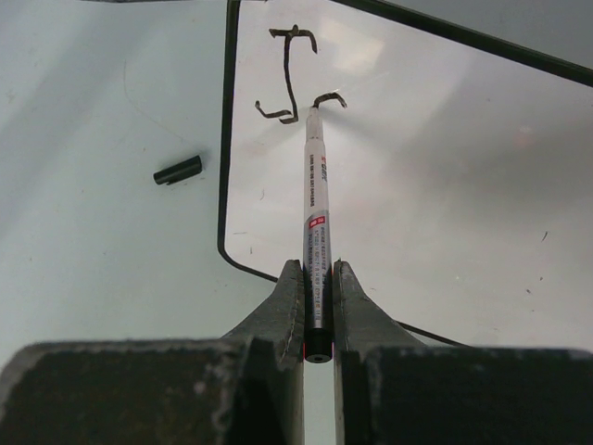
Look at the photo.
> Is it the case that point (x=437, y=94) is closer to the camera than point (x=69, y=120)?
Yes.
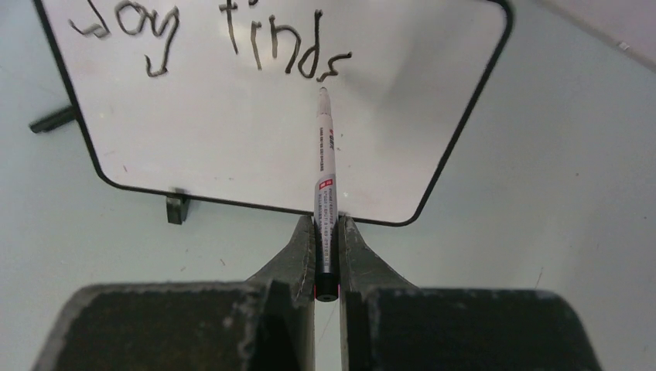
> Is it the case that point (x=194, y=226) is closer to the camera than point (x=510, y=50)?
Yes.
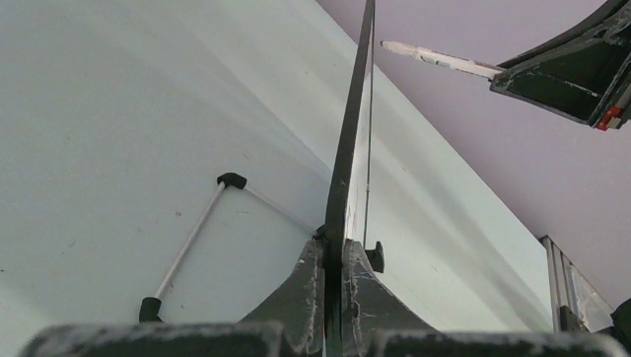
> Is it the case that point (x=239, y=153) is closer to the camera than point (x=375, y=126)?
Yes.
